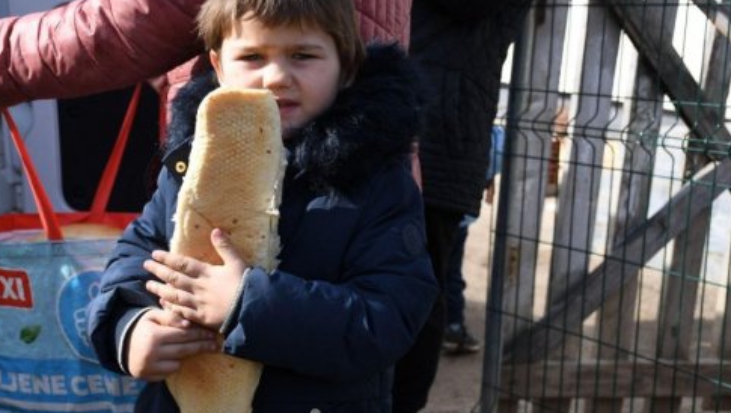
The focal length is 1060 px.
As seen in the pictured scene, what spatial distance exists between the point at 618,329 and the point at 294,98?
92.0 inches

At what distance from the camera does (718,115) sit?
3.47m

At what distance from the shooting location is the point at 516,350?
3.87 meters

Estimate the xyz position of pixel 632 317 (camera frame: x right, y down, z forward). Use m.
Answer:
(0.97, 0.40, 3.83)

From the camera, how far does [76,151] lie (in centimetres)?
340

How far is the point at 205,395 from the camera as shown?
5.75 ft

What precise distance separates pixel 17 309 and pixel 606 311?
214 cm

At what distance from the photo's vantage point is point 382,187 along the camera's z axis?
1.81 meters

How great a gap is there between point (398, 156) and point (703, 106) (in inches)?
76.3

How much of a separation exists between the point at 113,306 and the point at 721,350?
248cm

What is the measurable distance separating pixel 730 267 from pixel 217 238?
2339mm

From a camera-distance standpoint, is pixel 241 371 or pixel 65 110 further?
pixel 65 110

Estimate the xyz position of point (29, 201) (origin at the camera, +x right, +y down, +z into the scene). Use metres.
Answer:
(-1.08, -0.02, 3.43)

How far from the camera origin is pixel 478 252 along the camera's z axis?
7.38 metres

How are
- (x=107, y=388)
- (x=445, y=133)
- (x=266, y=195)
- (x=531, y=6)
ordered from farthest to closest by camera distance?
1. (x=531, y=6)
2. (x=445, y=133)
3. (x=107, y=388)
4. (x=266, y=195)

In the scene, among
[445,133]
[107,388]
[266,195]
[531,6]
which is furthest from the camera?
[531,6]

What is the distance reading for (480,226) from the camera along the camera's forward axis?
8270 mm

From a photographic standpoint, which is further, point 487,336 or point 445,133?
point 487,336

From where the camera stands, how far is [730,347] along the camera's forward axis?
398 centimetres

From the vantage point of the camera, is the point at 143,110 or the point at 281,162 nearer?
the point at 281,162

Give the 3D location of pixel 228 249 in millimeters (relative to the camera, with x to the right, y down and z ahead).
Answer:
(-218, 68, 1691)

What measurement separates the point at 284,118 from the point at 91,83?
18.5 inches

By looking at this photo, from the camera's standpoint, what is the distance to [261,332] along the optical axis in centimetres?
164
